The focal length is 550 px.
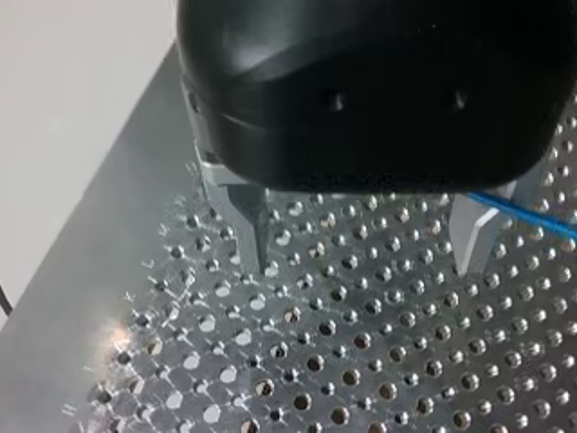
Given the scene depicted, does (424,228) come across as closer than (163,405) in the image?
No

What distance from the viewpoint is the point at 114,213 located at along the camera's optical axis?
310 millimetres

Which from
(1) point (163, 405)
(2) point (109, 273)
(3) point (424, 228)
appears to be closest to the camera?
(1) point (163, 405)

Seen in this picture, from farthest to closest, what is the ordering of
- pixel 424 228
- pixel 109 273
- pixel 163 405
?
pixel 424 228 > pixel 109 273 > pixel 163 405

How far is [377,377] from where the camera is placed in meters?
0.282

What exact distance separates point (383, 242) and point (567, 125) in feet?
0.517

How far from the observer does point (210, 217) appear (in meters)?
0.313

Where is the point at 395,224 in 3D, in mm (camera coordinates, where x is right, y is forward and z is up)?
(63, 318, -5)

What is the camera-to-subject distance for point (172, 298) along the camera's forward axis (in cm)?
29.2

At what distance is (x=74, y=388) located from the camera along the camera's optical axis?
0.271m

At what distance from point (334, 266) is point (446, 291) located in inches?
2.55

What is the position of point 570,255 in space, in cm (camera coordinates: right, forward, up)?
(16.8, 31.8, -2.3)

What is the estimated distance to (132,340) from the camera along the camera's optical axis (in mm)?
282

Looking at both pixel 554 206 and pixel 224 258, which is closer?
pixel 224 258

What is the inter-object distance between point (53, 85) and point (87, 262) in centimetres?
12.1

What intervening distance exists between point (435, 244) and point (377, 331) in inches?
2.50

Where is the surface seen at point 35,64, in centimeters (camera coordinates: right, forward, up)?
(-15.6, 35.3, 9.4)

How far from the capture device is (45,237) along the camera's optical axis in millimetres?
305

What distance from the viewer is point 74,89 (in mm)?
346

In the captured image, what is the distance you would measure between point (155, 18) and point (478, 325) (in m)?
0.282

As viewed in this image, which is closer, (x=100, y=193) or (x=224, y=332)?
(x=224, y=332)

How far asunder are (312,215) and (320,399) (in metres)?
0.102

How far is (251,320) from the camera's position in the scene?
0.290m
